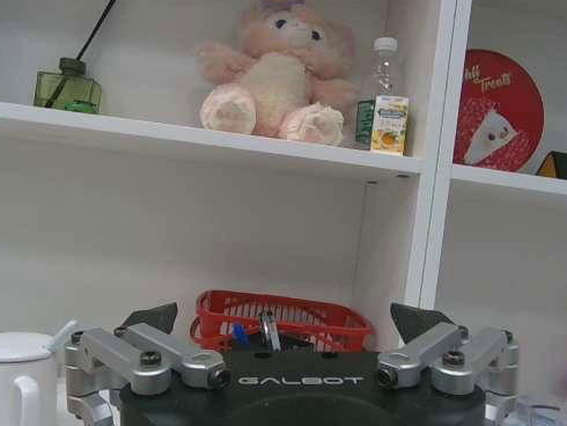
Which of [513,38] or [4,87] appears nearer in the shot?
[4,87]

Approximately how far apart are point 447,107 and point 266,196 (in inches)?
13.10

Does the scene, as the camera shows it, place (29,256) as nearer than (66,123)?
No

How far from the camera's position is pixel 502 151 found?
2.421 feet

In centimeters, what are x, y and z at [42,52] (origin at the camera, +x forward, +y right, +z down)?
(74.0, -40.8, -27.1)

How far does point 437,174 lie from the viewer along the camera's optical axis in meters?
0.561

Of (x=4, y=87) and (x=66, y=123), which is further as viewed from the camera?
(x=4, y=87)

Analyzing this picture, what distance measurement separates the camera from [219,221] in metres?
0.772

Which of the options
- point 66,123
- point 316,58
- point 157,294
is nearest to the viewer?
point 66,123

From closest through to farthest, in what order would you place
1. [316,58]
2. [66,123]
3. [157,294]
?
[66,123], [316,58], [157,294]

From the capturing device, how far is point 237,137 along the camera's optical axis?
0.538m

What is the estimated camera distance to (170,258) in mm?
764

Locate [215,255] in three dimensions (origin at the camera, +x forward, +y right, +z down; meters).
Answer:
(0.772, -0.117, 0.073)

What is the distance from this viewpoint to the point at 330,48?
71.1 centimetres

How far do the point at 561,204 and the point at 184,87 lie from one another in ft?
2.064

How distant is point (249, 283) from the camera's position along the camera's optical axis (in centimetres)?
77.9

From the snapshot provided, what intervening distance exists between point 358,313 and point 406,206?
0.769ft

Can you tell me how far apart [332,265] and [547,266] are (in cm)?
38.9

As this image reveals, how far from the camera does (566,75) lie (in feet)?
2.715

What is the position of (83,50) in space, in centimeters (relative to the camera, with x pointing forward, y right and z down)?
(72.4, -32.9, -26.8)

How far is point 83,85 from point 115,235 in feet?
0.822

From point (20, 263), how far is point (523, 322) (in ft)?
2.896

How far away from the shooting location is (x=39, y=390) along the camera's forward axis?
1.368 feet
